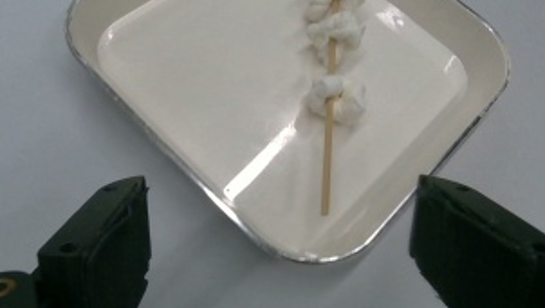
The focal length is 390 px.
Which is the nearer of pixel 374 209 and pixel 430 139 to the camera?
pixel 374 209

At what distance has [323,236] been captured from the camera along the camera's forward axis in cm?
14.9

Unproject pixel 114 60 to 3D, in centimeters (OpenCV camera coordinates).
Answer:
(-6.8, -4.0, 16.5)

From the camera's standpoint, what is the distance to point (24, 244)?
12.8 centimetres

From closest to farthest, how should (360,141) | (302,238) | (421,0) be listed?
(302,238), (360,141), (421,0)

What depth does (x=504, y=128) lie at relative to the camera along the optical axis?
0.627 ft

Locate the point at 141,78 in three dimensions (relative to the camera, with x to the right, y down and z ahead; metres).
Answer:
(-0.055, -0.032, 0.164)

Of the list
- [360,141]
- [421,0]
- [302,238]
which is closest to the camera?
[302,238]

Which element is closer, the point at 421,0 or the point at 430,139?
the point at 430,139

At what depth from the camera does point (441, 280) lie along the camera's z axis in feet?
0.298

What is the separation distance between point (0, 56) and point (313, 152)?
0.137m

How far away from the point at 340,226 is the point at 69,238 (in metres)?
0.107

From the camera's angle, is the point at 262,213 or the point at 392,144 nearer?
the point at 262,213

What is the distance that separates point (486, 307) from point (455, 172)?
106mm

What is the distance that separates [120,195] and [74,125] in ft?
0.278

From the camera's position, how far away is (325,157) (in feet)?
0.528

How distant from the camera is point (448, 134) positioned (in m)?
0.175

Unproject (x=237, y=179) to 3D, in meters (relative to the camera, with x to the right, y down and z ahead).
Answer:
(-0.014, 0.010, 0.152)

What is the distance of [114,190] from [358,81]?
129 millimetres

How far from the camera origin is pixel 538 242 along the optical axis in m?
0.072

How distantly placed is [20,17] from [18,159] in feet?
0.230

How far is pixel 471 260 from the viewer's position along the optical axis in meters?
0.081

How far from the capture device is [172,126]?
0.513ft
